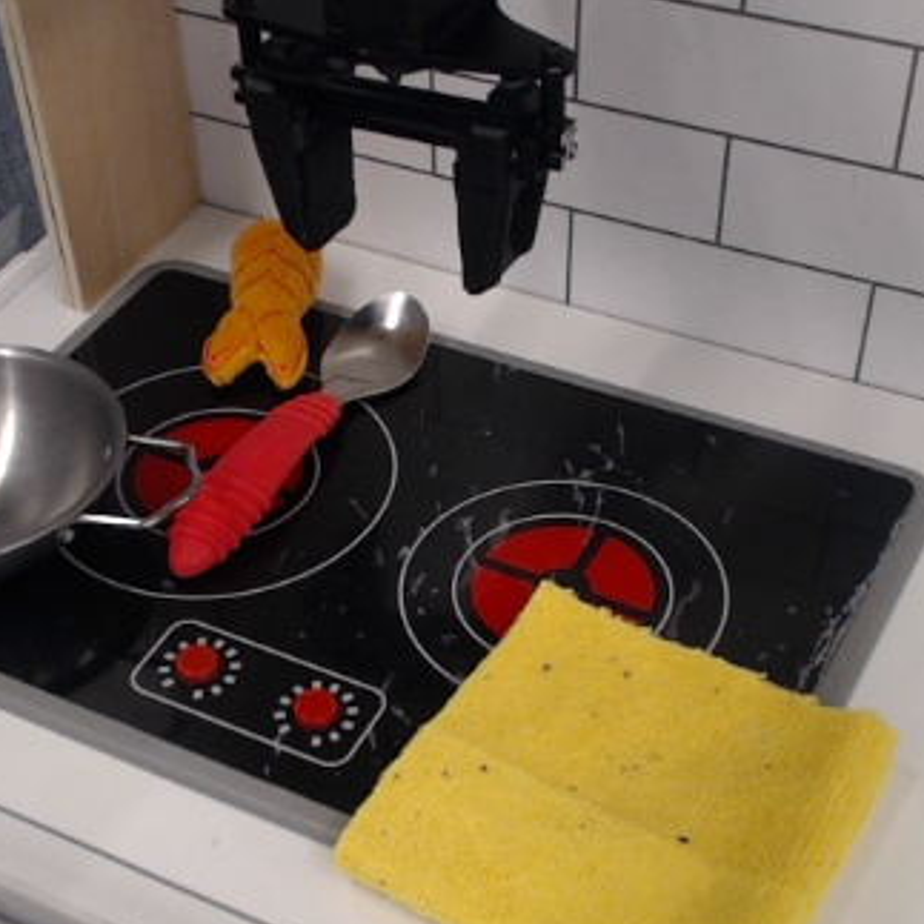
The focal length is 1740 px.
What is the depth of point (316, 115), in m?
0.47
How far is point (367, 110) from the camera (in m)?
0.47
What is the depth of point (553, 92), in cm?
43.7
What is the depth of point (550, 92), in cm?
43.6
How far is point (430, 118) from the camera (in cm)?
45.7
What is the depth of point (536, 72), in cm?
43.0
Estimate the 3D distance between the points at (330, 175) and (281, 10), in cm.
5.1
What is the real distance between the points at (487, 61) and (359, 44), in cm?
3.5
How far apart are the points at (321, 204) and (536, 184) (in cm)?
6.6
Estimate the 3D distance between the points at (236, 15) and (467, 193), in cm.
8.0
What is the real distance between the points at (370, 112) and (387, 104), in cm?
0.7
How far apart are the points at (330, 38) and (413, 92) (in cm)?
2.8
